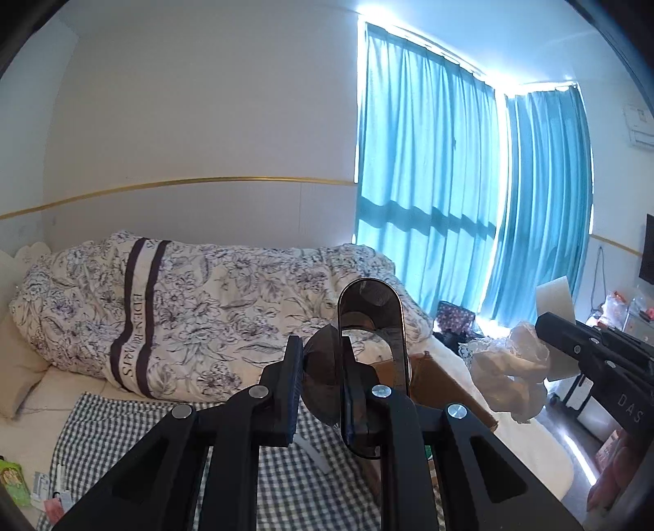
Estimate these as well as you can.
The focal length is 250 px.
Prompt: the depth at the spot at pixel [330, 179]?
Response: about 1.34m

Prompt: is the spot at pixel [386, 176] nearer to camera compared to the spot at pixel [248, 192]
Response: no

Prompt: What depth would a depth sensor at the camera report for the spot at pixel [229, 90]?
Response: about 1.01m

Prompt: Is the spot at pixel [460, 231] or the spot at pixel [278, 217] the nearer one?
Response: the spot at pixel [278, 217]

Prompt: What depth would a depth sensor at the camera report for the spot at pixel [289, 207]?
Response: about 1.33m

